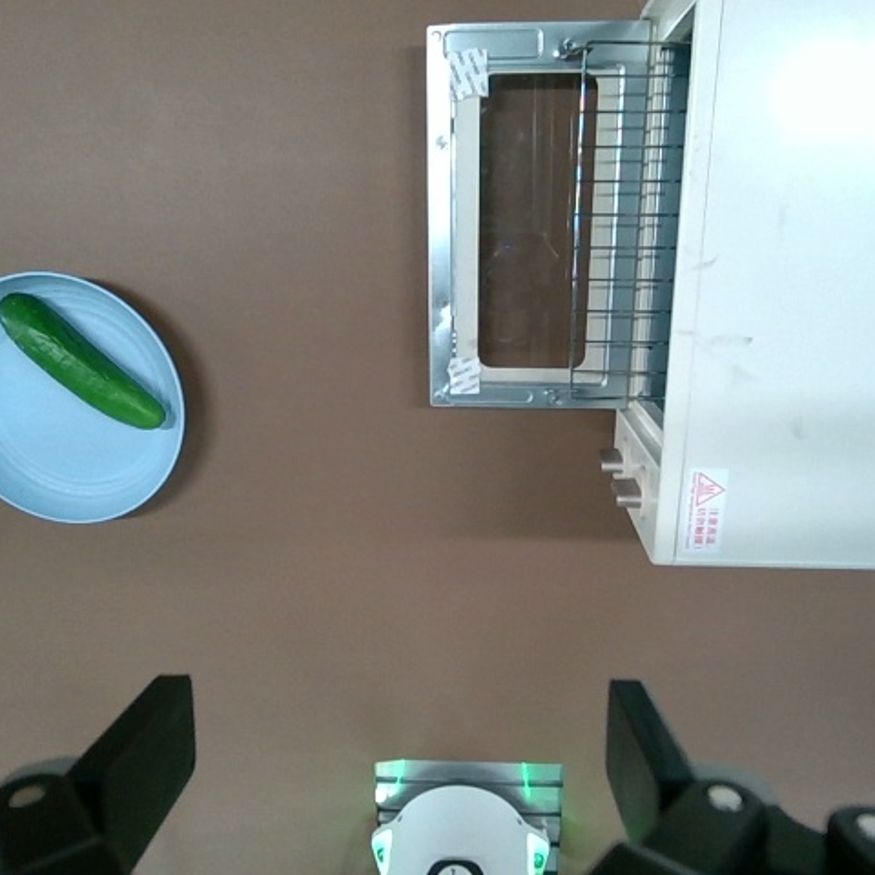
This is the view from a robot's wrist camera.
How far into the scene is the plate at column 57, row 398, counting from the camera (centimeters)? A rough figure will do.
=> 63cm
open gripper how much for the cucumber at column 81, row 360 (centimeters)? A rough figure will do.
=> 4cm
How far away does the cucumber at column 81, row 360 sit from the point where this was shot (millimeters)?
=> 591mm
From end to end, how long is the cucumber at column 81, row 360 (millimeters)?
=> 162mm
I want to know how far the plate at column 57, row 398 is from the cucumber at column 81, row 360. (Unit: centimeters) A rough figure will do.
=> 7cm
